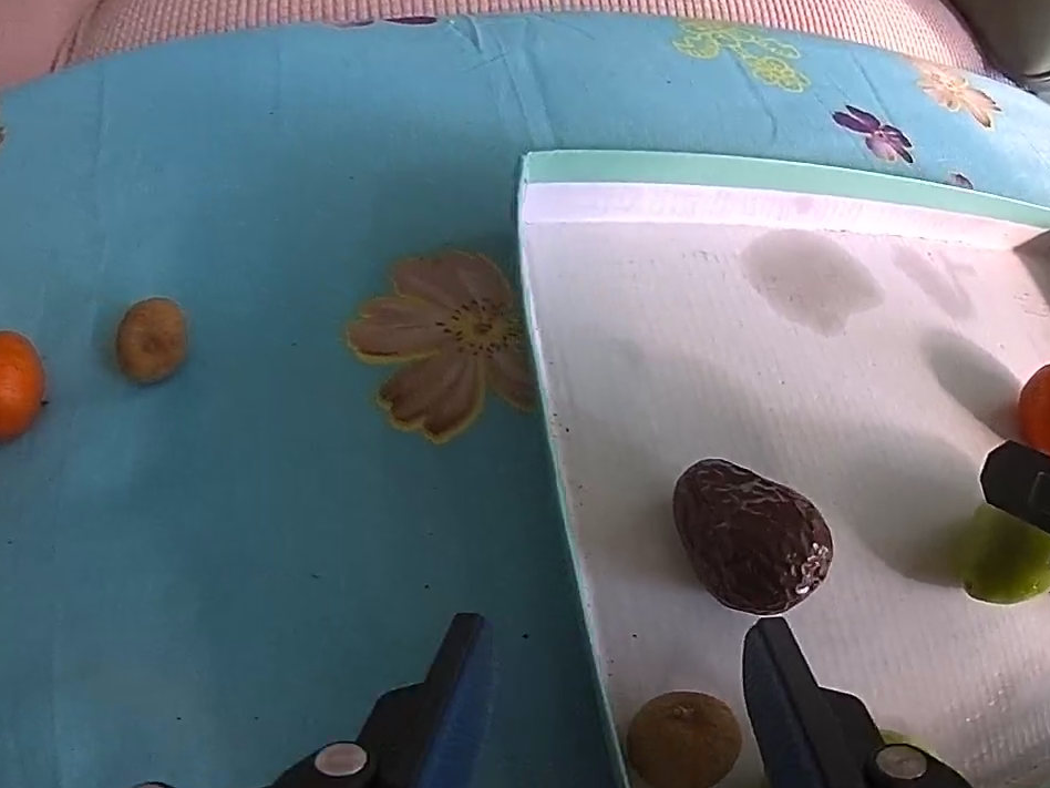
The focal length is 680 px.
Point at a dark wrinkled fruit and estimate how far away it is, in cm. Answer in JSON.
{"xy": [758, 543], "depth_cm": 16.2}
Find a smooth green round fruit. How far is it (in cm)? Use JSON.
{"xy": [1010, 563], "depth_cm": 18.0}
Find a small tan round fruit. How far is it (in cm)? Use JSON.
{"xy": [155, 328], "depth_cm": 16.9}
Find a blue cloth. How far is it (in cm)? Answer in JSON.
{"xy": [186, 583], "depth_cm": 15.4}
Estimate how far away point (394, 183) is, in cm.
23.3
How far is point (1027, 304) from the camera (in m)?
0.282
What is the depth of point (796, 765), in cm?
8.2
